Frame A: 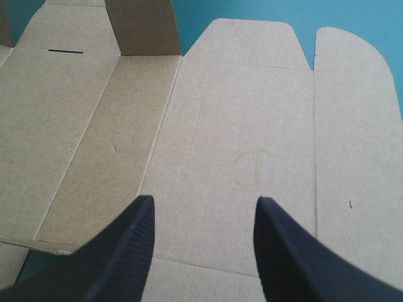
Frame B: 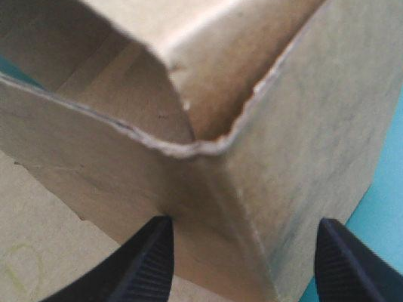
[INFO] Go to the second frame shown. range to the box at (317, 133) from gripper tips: 4.3 cm
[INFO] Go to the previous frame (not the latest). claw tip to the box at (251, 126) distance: 27.7 cm
